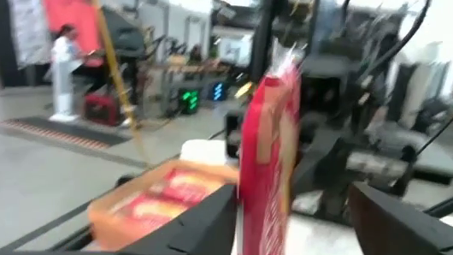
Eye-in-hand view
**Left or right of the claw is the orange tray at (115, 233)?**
Left for the orange tray at (115, 233).

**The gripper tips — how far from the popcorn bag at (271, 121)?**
About 3.2 centimetres.

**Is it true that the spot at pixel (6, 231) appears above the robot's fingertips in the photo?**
No.

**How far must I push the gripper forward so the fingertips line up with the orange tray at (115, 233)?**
Something like 22.2 centimetres.

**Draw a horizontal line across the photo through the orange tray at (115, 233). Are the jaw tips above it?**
Yes.

